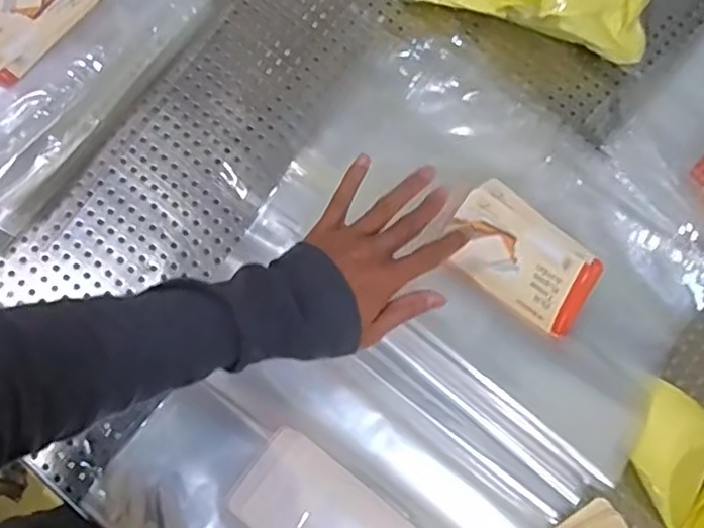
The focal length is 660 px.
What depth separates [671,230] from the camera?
634 millimetres

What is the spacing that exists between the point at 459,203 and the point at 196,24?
0.296 metres

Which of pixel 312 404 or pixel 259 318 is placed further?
pixel 312 404

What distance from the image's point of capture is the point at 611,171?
0.648m

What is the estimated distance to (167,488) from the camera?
1.686 feet

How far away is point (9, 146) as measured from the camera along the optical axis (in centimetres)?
54.0

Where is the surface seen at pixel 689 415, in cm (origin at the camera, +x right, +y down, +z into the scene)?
(27.6, 12.7, 59.1)

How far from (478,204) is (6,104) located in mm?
429

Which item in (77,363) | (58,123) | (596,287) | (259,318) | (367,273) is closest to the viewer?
(77,363)

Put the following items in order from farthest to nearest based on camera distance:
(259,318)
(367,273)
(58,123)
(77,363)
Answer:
(58,123) → (367,273) → (259,318) → (77,363)

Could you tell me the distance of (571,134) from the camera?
660 mm

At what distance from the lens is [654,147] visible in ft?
2.194

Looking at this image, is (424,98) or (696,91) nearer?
(424,98)

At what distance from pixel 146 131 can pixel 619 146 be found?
17.44 inches

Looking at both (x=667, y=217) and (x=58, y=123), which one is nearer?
(x=58, y=123)

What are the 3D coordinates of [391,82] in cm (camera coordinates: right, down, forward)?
(3.3, -16.8, 63.0)

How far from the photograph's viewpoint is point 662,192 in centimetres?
65.1

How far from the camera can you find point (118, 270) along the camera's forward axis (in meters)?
0.569

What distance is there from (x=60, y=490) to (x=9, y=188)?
26.1 cm

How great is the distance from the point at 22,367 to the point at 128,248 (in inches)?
10.46

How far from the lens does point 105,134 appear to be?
0.585m

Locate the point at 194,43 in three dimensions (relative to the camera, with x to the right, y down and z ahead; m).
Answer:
(-0.153, -0.210, 0.623)

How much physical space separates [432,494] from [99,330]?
0.327 m
